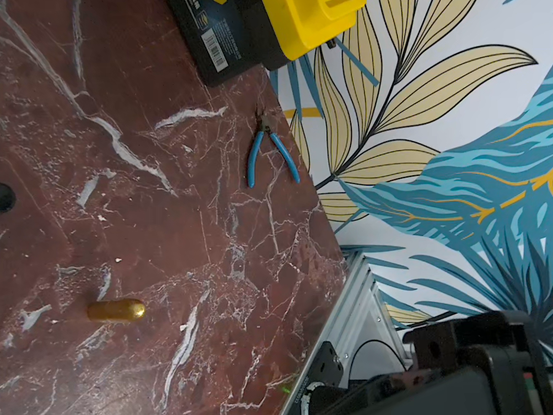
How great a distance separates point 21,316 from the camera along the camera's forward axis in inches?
11.13

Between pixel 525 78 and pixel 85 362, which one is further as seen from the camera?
pixel 525 78

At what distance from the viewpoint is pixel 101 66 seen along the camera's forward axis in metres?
0.38

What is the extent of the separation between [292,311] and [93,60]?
1.296 feet

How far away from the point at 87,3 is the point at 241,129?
22.5 cm

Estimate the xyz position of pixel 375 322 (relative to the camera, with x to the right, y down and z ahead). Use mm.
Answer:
(205, 225, 759)

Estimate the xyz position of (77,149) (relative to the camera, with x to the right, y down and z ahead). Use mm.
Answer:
(-185, -49, 344)

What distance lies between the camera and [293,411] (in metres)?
0.51

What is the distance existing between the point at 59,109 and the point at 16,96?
34 mm

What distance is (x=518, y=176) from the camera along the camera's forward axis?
1.834ft

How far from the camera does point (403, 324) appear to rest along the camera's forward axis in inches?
31.87

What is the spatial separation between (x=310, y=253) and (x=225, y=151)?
0.23 metres

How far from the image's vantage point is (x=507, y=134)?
0.54 m

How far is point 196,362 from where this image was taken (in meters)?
0.40

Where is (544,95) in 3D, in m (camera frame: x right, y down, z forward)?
(0.348, -0.134, 0.501)

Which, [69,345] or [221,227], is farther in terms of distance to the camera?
[221,227]

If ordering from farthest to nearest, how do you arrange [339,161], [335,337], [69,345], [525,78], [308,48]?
[339,161] → [335,337] → [525,78] → [308,48] → [69,345]

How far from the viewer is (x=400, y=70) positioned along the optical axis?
570mm

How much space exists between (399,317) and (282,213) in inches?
15.99

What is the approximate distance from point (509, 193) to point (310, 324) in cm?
35.8

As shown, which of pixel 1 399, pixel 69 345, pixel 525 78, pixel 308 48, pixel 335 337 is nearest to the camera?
pixel 1 399

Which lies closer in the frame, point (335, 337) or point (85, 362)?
point (85, 362)

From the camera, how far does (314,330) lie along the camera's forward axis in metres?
0.59
